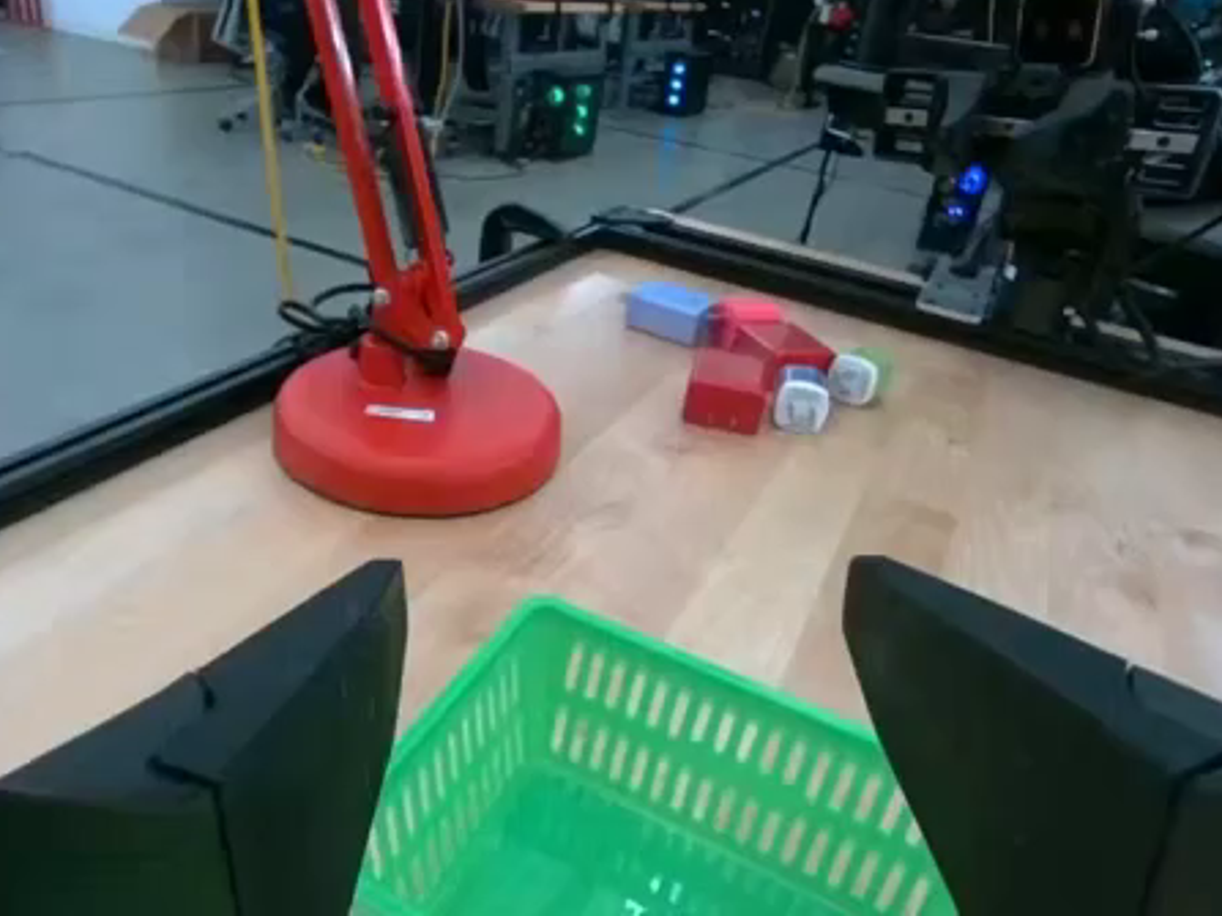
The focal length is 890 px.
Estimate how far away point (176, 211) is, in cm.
341.1
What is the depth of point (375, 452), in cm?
39.9
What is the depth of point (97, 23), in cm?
589.4
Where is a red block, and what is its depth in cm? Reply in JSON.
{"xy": [725, 392], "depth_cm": 50.4}
